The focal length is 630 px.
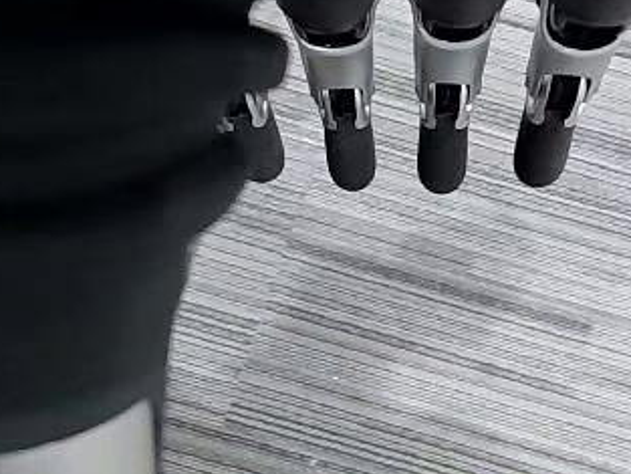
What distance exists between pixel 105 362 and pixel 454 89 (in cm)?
14.2

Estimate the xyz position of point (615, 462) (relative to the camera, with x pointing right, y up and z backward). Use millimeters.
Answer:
(285, -215, -564)

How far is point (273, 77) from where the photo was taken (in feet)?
0.229

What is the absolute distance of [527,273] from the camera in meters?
0.628

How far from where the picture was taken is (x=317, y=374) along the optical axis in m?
0.608

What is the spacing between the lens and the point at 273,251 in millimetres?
650

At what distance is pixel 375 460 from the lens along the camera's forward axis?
578 millimetres

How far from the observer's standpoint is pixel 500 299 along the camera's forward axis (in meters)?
0.621

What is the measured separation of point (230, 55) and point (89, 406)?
0.117 ft

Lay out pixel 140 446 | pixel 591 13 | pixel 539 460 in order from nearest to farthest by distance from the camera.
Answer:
pixel 140 446, pixel 591 13, pixel 539 460

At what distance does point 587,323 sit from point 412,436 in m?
0.211

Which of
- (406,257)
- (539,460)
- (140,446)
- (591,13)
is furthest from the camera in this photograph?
(406,257)

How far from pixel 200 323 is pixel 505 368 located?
301mm

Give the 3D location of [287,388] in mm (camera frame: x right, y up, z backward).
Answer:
(-29, -145, -605)

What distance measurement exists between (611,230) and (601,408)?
185 millimetres

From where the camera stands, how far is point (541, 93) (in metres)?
0.158

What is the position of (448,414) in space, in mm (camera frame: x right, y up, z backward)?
(126, -170, -588)

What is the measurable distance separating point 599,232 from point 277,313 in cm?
34.2

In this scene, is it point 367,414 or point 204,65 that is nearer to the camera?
point 204,65

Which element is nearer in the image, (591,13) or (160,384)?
(160,384)

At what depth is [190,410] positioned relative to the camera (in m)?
0.603

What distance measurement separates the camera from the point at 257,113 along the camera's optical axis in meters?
0.191

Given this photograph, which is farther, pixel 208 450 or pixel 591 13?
pixel 208 450
